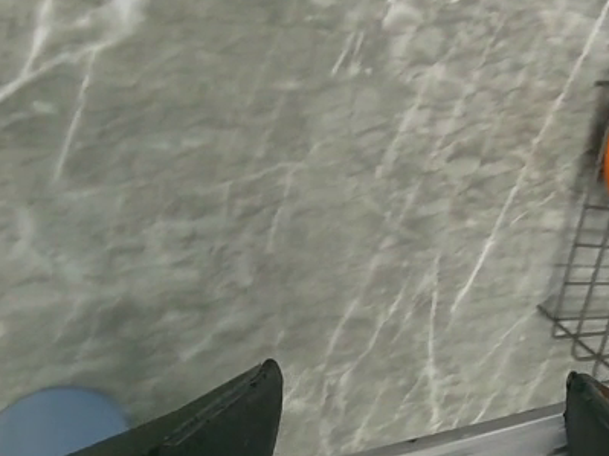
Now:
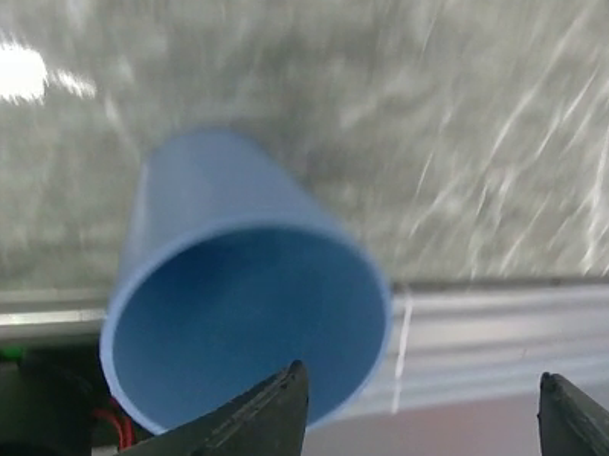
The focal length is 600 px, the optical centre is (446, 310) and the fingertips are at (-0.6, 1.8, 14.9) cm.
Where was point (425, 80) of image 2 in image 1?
[255, 310]
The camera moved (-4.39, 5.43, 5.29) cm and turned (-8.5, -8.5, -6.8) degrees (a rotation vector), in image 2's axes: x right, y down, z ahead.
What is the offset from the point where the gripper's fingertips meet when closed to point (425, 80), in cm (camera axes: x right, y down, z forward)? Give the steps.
In image 1: (255, 310)
Lens distortion: small
Without the rotation = (255, 310) rotated by (8.5, 8.5, 6.8) degrees = (354, 205)
Disparity in y = 205 - 80 = 125 px
Pixels from centre = 205 - 310 = -105 px
Depth = (focal length * move down - pixels from centre * move ahead) / disparity = (600 * 5.43 - (-105) * 5.29) / 125 = (3258 - (-555.45)) / 125 = 3813.45 / 125 = 30.5 cm
Right of the camera = (x - centre x) * depth / focal length = (425 - 446) * 30.5 / 600 = -1.1 cm
Down from the camera = (y - centre y) * depth / focal length = (80 - 310) * 30.5 / 600 = -11.7 cm
From the fingertips = (right, down, depth) - fingertips = (-1.1, -11.7, 30.5) - (-0.6, 1.8, 14.9) = (-0.5, -13.5, 15.6) cm
Between the fingers? no
